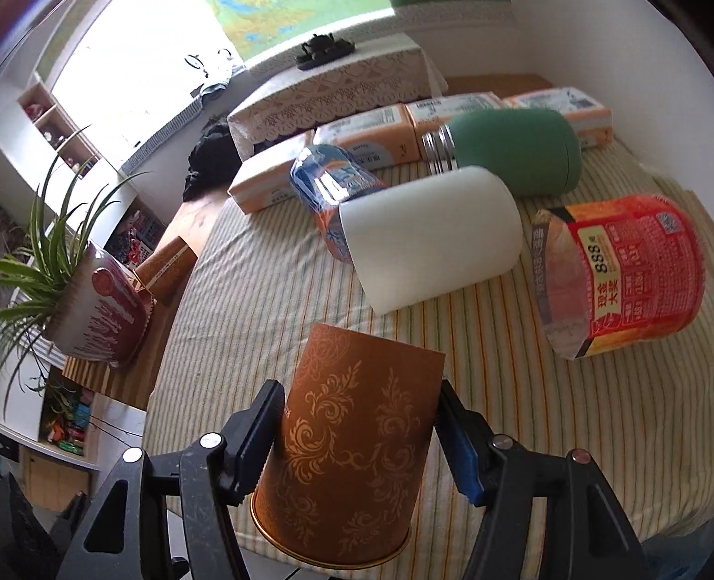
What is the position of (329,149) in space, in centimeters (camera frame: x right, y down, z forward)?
(-2.3, -12.3, 22.7)

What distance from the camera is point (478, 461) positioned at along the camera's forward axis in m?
0.063

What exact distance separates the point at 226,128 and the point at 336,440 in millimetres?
1422

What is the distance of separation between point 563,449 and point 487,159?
187 mm

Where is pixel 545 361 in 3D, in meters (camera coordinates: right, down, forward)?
(0.112, 0.040, 0.139)

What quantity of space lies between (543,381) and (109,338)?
447mm

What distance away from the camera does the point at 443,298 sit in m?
0.185

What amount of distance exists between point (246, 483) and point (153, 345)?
348 millimetres

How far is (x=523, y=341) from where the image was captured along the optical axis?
0.492 feet

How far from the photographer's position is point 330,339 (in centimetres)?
9.0

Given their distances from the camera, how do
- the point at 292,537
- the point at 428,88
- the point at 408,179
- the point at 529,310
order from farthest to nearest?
the point at 428,88 > the point at 408,179 > the point at 529,310 > the point at 292,537

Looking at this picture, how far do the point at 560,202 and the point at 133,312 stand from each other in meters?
0.507

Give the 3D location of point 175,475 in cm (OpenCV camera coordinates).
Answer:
(-5.0, 5.0, 5.4)

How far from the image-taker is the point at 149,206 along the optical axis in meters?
1.943

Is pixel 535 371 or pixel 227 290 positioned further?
pixel 227 290

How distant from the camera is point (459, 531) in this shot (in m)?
0.104

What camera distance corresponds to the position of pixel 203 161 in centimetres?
110.6

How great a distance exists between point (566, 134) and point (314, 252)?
23.4 cm

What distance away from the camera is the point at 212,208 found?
1091mm

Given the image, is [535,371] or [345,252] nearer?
[535,371]

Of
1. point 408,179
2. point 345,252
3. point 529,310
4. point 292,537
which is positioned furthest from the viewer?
point 408,179

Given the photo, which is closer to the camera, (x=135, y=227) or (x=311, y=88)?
(x=311, y=88)

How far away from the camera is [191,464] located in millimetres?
57
